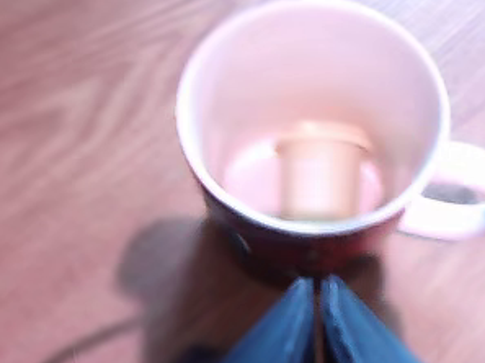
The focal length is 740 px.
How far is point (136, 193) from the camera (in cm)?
29.4
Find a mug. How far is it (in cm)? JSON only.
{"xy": [319, 59], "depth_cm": 26.1}
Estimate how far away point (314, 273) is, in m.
0.25
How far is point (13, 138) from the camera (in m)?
0.30
